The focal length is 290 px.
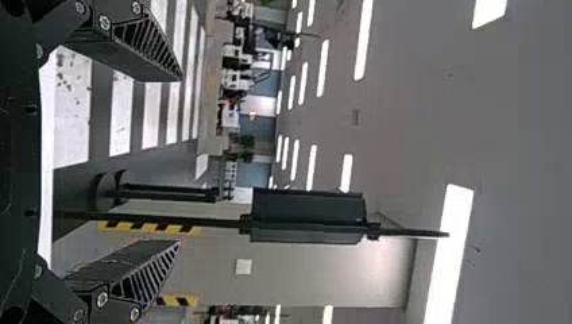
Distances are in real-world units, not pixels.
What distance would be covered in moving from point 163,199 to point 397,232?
1756mm

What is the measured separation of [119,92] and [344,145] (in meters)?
3.39

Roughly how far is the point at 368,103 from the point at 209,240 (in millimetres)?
2809

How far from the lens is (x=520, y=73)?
5.677 feet

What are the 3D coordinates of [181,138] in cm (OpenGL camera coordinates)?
(-173.3, 37.1, -481.9)

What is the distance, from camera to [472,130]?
207.0 centimetres

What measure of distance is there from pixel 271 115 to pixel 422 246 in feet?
32.97

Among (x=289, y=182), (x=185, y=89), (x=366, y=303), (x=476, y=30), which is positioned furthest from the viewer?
(x=289, y=182)

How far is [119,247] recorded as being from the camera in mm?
2266

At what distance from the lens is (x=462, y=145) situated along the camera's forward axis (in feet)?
7.11

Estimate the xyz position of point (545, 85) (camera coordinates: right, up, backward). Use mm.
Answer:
(1406, 408, -1569)

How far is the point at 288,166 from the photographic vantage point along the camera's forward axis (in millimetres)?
9839

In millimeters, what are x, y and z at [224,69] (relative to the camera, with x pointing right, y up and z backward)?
(-1892, 2801, -8934)

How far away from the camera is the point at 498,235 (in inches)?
69.69

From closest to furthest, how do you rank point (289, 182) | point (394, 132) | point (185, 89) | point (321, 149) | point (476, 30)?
point (476, 30) < point (394, 132) < point (185, 89) < point (321, 149) < point (289, 182)

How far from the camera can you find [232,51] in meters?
8.75

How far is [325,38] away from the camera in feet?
22.15

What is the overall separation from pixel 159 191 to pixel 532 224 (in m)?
2.48

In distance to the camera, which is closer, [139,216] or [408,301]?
[139,216]

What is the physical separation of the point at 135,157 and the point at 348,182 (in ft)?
9.65

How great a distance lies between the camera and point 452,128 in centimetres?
228.7

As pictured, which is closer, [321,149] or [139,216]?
[139,216]

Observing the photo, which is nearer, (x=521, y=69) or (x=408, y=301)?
(x=521, y=69)
